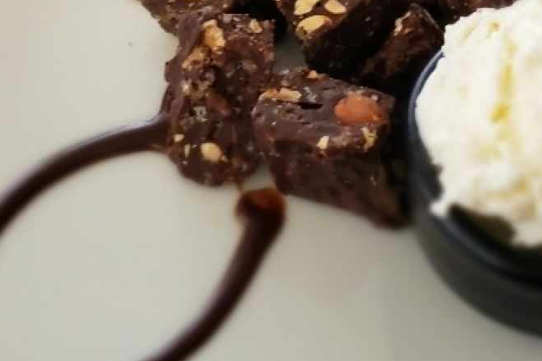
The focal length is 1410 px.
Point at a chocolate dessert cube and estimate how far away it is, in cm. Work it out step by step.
Position in the image: (217, 97)
Edge pixels: (205, 184), (230, 15)
Apparent size = √((230 − 205)² + (184 − 15)²) = 171 px
Physical size ≈ 4.0 cm
Distance from the camera = focal length × physical size / apparent size = 1410 × 4.0 / 171 = 33.0 cm
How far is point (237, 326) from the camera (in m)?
0.306
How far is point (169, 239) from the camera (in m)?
0.318
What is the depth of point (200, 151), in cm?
32.4
